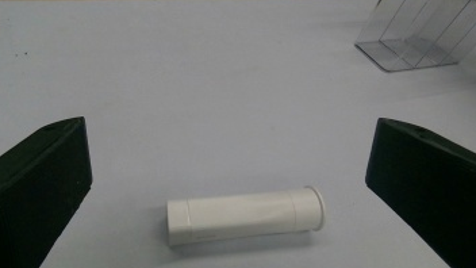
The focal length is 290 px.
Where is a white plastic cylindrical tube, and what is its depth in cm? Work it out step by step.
Location: (284, 211)
Opposite edges: (168, 223), (323, 207)
Apparent size = sqrt((323 - 168)^2 + (223 - 207)^2) = 156 px
True size: about 8.9 cm
Distance = focal length * true size / apparent size = 290 * 8.9 / 156 = 16.5 cm
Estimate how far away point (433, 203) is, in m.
0.075
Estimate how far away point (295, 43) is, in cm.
34.0
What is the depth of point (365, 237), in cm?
18.7
